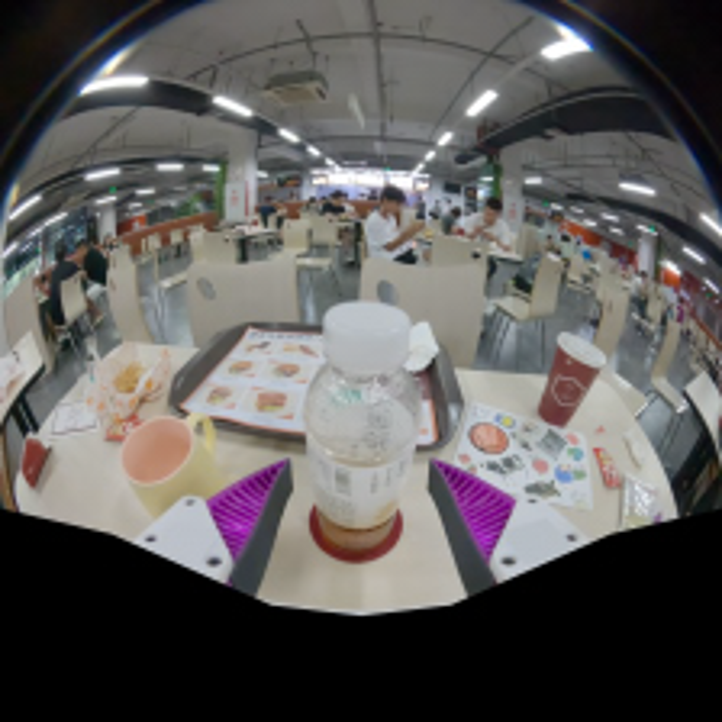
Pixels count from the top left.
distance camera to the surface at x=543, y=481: 27 centimeters
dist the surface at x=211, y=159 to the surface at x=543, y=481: 856 centimeters
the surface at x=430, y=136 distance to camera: 520 centimeters
